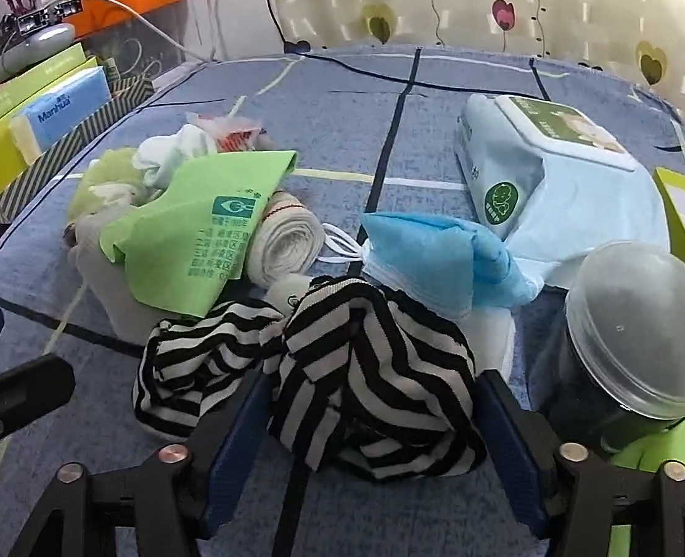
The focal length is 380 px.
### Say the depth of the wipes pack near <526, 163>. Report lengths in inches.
6.2 inches or so.

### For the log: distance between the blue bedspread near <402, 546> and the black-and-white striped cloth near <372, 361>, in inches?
Roughly 2.7 inches.

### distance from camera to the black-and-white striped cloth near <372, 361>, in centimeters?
The black-and-white striped cloth near <372, 361> sits about 10.7 centimeters away.

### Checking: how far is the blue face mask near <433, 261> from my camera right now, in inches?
I'd estimate 4.6 inches.

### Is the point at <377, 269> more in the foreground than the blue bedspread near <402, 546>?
no

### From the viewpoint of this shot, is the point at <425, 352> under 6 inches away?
yes

